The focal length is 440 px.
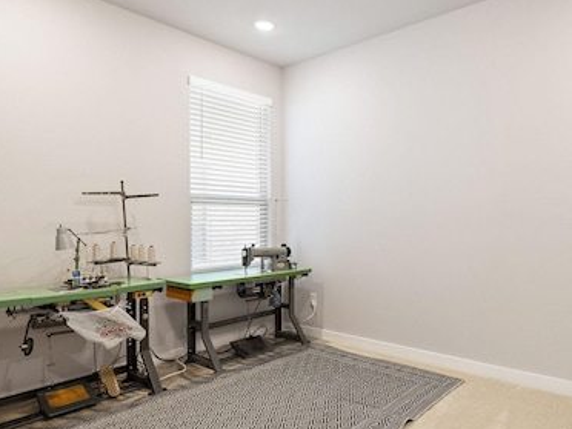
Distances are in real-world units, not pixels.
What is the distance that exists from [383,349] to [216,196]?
6.79ft

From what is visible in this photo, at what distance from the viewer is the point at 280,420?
8.42 ft

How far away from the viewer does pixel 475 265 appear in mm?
3108

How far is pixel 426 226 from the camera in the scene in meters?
3.43

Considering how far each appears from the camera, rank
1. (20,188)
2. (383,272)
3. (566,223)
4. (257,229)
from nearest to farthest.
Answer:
(566,223) → (20,188) → (383,272) → (257,229)

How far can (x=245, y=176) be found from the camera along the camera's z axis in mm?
4447

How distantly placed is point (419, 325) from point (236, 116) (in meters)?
2.59

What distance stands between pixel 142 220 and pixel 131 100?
936mm

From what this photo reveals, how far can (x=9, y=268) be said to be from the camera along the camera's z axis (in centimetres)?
313

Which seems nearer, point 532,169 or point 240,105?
point 532,169

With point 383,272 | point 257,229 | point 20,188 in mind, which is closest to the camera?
point 20,188

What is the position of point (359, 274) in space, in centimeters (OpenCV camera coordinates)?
(69, 56, 396)

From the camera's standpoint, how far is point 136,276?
3.70 m

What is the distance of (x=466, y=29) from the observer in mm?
3207

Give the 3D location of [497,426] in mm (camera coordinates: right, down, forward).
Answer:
(1189, 1196, 2250)

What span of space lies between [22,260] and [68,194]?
0.51m

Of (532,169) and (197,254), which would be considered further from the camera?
(197,254)

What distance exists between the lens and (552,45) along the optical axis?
2729mm

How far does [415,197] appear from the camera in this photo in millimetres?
3516

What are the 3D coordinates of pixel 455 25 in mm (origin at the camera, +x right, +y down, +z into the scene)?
(1343, -1487, 3275)

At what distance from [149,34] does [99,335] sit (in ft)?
7.80

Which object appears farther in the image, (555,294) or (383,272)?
(383,272)

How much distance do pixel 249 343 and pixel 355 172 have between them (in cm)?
183
